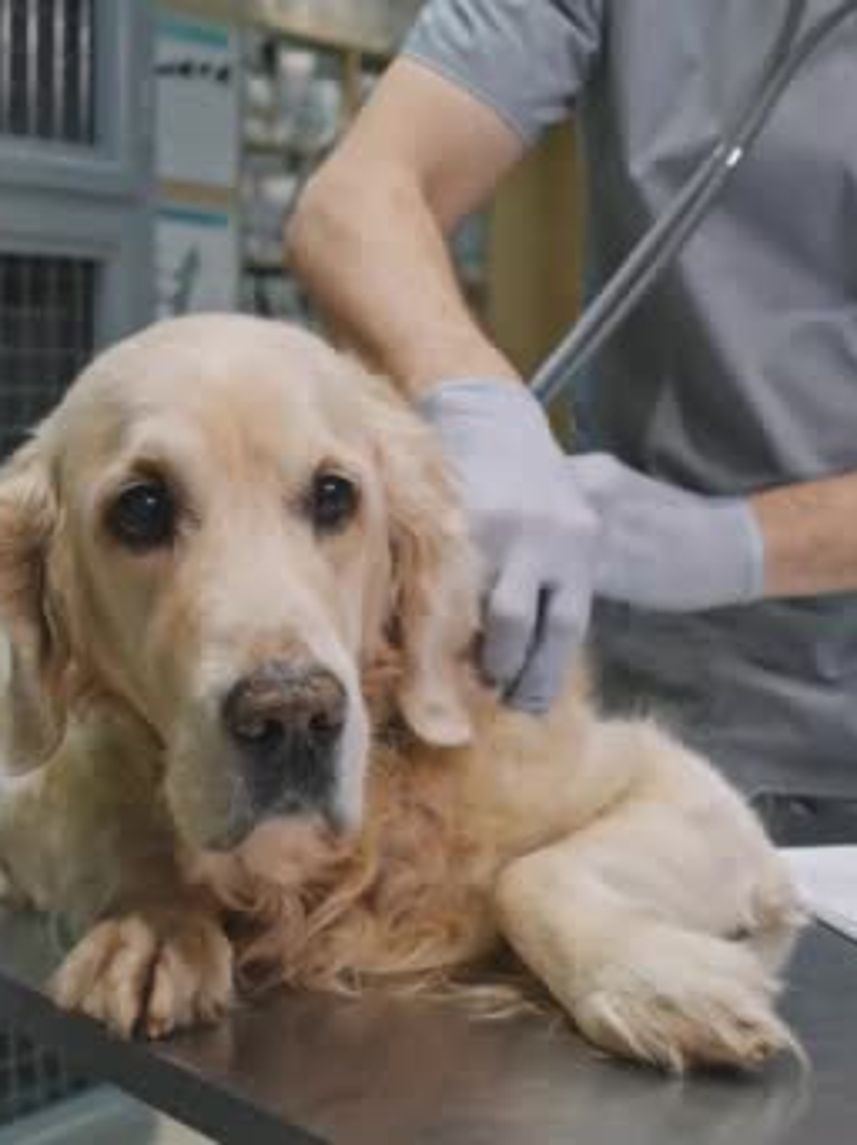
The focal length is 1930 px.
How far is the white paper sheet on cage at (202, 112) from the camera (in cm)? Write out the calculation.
Opposite edges: (196, 20), (196, 184)
True size ~ 26.9 cm
Apparent size = 184 - 20 = 164 px
Depth = focal length * true size / apparent size = 1930 * 26.9 / 164 = 316.6 cm
